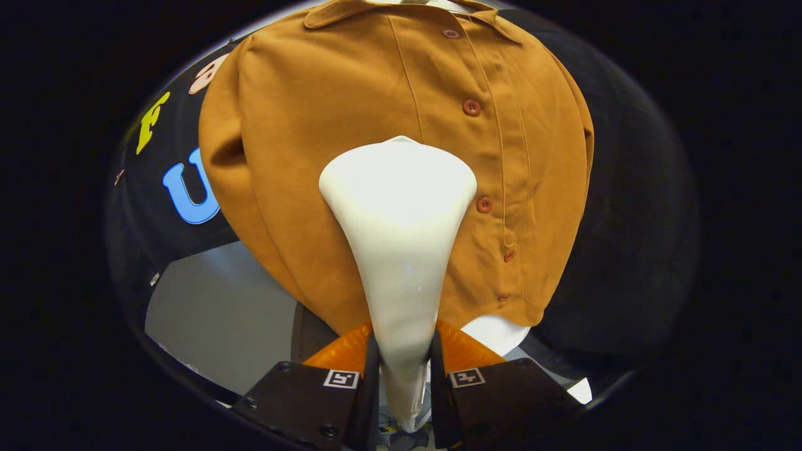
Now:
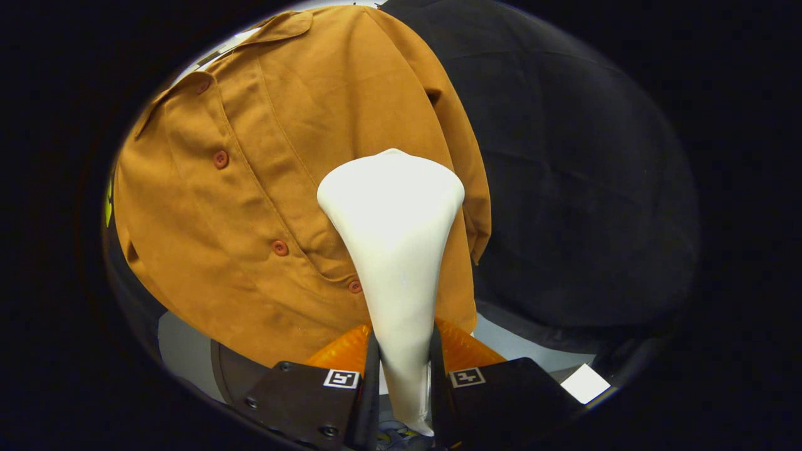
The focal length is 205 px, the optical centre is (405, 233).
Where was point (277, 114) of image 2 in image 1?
[518, 104]
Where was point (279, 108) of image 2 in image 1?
[519, 100]
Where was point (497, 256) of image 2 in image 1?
hidden
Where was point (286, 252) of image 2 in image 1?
[484, 212]
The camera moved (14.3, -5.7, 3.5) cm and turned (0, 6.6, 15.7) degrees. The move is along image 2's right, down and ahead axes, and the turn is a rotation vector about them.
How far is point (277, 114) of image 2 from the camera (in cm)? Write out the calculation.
Same point in image 1: (518, 104)
Lens distortion: too large to triangulate
Estimated depth ≈ 10.5 cm
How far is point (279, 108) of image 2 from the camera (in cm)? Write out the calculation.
Same point in image 1: (519, 100)
Lens distortion: too large to triangulate
Estimated depth ≈ 10.3 cm
